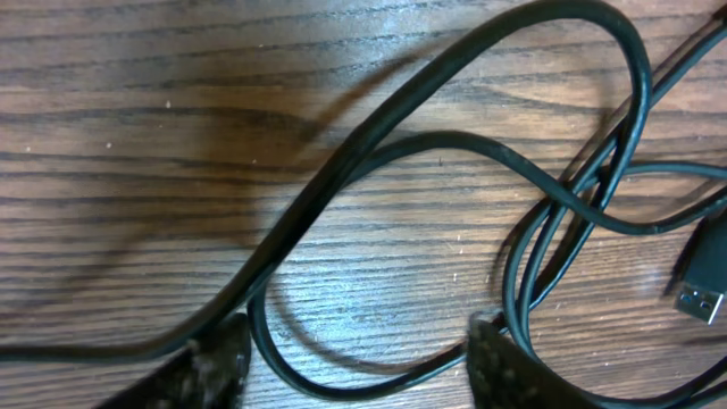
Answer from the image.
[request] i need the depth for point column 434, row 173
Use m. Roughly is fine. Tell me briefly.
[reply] It's 0.12 meters away.
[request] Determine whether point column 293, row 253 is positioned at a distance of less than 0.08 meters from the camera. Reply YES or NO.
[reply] NO
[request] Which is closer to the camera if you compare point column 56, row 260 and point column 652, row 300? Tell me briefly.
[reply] Closer: point column 56, row 260
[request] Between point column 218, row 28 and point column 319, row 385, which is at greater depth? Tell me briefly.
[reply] Point column 319, row 385, by depth.
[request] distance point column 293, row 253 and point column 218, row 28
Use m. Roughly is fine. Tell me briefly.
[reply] I'd say 0.07 meters.
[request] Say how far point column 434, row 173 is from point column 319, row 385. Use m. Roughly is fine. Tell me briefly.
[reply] 0.09 meters
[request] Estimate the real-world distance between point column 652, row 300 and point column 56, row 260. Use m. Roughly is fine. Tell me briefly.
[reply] Best guess: 0.22 meters.
